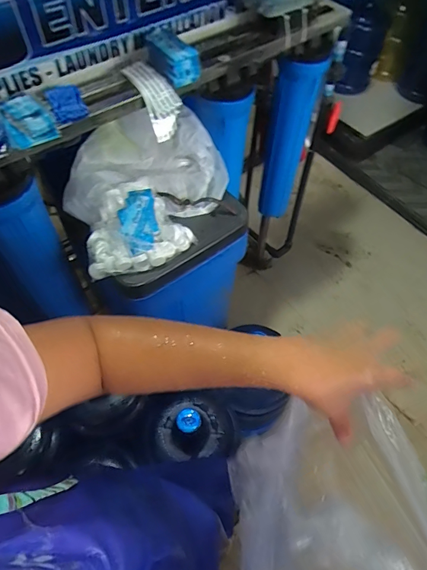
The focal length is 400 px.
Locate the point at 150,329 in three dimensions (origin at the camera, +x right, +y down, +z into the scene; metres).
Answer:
(-0.062, 0.044, 0.393)

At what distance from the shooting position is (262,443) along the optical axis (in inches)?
18.10

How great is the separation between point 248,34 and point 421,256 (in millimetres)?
1377

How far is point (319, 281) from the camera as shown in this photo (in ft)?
5.717

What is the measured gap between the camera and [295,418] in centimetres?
44.9

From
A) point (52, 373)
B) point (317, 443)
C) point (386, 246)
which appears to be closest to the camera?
point (52, 373)

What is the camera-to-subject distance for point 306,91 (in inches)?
37.23

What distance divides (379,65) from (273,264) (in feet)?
4.294

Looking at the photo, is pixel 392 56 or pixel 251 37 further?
pixel 392 56

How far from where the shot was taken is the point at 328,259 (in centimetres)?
176.7

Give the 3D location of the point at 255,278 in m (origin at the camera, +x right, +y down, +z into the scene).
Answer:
(0.185, -0.027, 1.731)

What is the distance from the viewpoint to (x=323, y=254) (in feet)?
5.798

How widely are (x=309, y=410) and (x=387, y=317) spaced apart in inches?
56.43

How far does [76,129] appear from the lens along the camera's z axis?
0.642 m

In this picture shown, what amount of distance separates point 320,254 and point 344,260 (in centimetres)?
11.1

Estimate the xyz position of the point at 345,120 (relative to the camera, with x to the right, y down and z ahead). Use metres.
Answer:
(0.649, -0.807, 1.952)

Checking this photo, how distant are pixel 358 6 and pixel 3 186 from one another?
2171 millimetres

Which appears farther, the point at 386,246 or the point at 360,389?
the point at 386,246

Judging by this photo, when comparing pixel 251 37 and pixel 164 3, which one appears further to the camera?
pixel 251 37

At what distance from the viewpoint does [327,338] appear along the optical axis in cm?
38.5

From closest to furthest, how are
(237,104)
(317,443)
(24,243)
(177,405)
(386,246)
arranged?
(317,443) → (24,243) → (237,104) → (177,405) → (386,246)

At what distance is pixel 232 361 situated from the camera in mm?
365

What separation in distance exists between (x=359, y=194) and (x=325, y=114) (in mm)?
947
